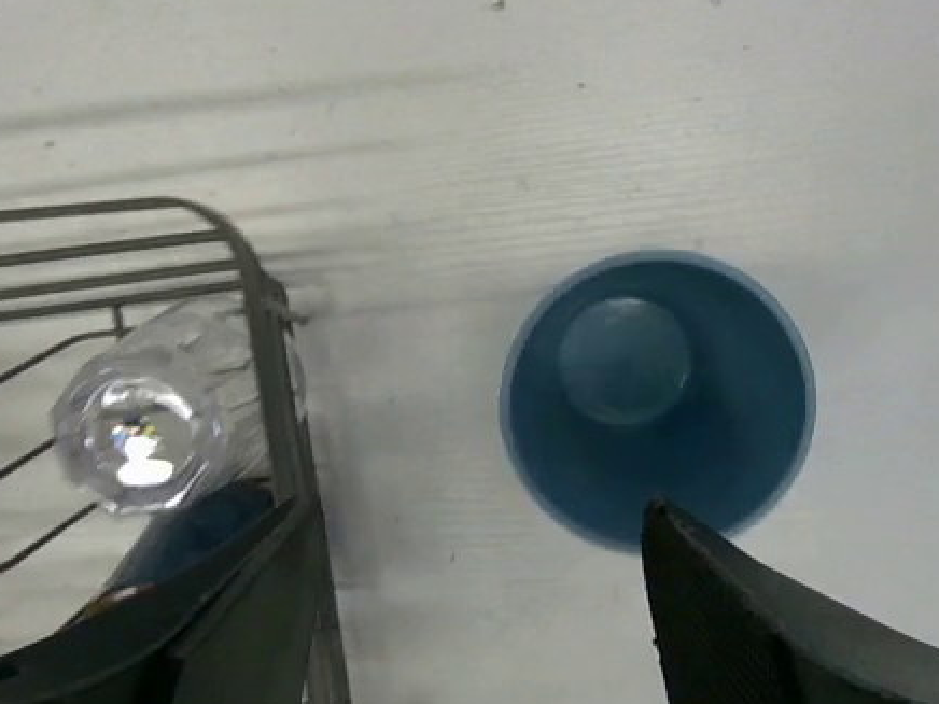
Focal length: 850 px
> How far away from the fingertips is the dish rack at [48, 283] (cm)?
Roughly 24.5 centimeters
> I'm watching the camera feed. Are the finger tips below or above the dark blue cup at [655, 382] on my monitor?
Below
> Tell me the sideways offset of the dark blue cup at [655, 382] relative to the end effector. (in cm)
Right: 6.3 centimeters
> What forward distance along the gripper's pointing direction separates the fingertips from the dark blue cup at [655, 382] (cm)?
Roughly 11.5 centimeters
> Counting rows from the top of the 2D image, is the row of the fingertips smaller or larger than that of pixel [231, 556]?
Smaller
